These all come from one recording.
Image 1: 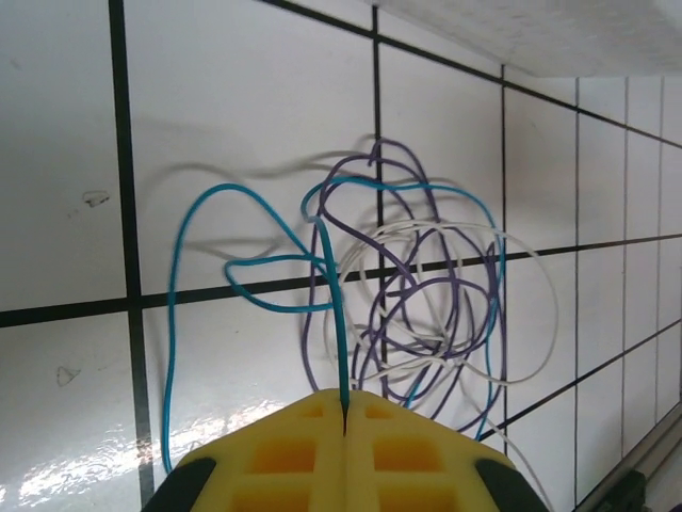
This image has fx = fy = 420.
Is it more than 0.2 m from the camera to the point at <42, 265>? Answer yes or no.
No.
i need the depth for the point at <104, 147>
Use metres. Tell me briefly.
Around 0.115 m.
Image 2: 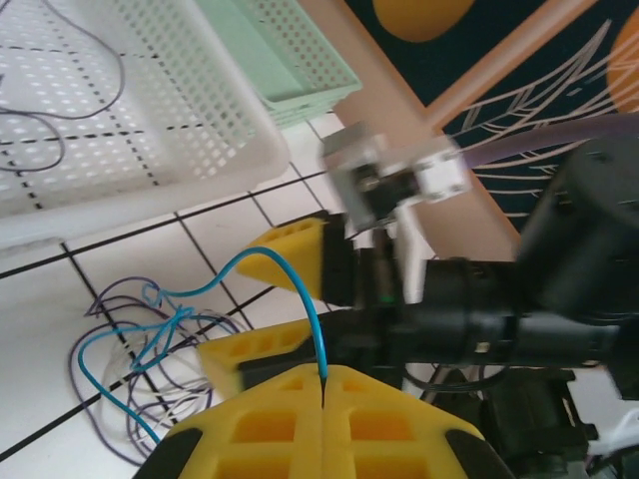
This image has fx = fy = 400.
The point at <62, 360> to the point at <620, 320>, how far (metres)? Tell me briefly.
0.309 m or so.
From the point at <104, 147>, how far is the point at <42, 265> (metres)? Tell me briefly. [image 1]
Close to 0.035 m.
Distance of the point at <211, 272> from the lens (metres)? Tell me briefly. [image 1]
The camera is 0.136 m from the point at <211, 272>.
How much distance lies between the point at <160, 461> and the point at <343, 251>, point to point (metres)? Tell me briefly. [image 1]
Roughly 0.096 m in a straight line.
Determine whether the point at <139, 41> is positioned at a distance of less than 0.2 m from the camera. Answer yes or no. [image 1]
Yes.
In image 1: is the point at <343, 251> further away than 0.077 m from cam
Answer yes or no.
Yes.
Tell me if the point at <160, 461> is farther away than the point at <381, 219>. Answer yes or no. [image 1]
No.
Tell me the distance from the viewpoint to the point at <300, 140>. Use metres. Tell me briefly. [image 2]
Somewhere near 0.564 m.
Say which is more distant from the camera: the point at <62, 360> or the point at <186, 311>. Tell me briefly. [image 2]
The point at <186, 311>.
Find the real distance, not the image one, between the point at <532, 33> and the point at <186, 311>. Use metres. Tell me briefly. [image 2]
Roughly 0.581 m in a straight line.
